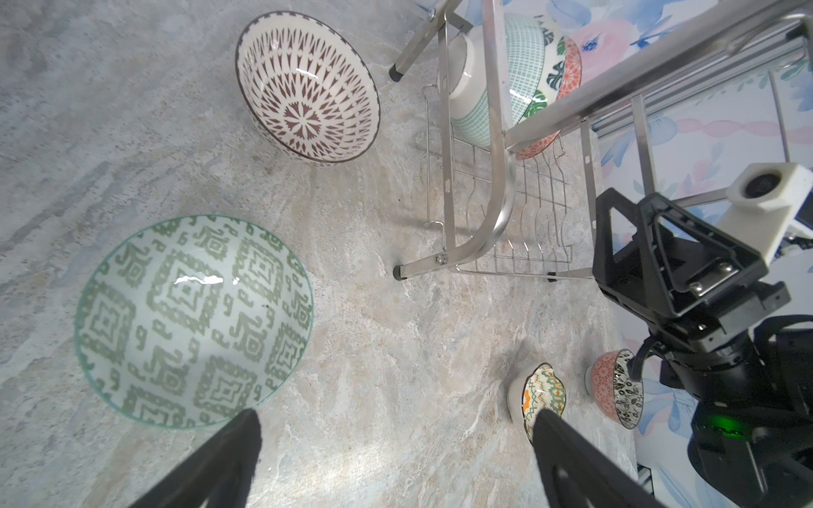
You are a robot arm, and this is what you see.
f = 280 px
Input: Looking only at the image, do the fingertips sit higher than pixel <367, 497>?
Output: yes
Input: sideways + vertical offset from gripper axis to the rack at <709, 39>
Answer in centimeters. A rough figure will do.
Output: 13 centimeters to the right, 11 centimeters up
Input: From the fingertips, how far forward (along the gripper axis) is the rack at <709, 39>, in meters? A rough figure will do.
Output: 0.08 meters
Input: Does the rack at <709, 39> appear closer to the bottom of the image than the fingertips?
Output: no
